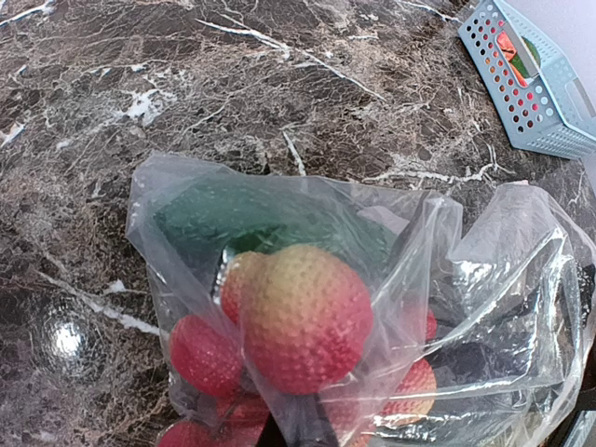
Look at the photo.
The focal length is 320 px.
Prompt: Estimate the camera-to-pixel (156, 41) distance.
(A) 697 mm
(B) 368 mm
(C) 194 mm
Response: (C) 194 mm

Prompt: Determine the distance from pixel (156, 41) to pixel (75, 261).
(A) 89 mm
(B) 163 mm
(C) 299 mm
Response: (B) 163 mm

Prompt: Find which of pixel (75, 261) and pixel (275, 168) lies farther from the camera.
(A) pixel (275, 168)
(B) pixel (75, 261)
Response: (A) pixel (275, 168)

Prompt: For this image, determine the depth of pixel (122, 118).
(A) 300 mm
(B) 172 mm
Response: (B) 172 mm

